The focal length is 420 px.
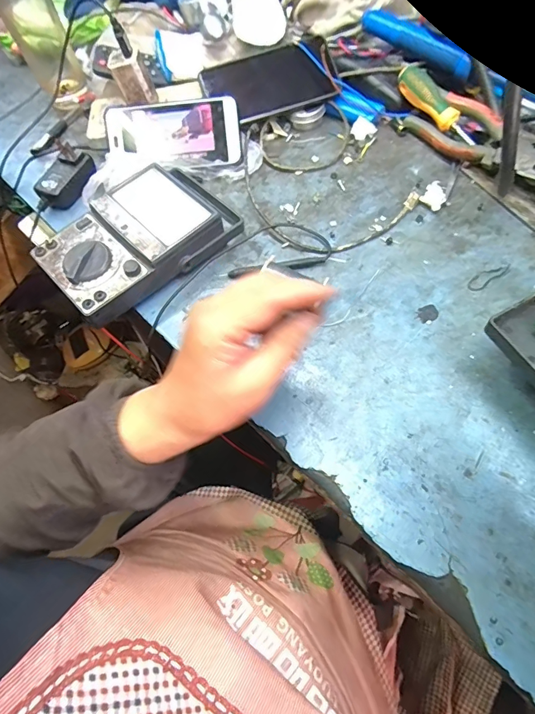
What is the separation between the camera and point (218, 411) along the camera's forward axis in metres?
0.283

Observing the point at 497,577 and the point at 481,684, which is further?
the point at 481,684

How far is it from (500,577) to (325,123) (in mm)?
518

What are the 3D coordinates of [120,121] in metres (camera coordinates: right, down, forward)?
(-0.173, -0.277, 0.488)

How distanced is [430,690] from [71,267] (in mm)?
587

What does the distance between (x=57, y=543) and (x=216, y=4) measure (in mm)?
671

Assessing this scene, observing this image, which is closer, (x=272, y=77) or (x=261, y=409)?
(x=261, y=409)

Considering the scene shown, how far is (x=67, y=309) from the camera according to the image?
1.358 metres

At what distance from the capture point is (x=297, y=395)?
0.372 m

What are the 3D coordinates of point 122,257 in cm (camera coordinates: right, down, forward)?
(-14.2, -9.7, 40.6)

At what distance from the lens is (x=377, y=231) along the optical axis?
44.7 centimetres

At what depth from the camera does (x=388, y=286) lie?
1.369 ft

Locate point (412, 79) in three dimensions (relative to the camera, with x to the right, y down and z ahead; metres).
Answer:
(0.167, -0.320, 0.478)

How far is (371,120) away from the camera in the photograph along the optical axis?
1.666ft

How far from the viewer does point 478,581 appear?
0.981 feet

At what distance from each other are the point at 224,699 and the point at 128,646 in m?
0.059

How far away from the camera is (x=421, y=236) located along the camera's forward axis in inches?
17.31

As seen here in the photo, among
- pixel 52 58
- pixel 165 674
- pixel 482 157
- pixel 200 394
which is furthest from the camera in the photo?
pixel 52 58

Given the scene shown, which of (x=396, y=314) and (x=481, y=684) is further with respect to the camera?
(x=481, y=684)

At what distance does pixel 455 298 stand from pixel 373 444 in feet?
0.562

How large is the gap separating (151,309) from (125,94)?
0.881 feet

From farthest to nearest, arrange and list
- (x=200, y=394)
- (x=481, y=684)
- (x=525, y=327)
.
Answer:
(x=481, y=684) > (x=525, y=327) > (x=200, y=394)

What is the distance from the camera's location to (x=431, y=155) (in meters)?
0.490
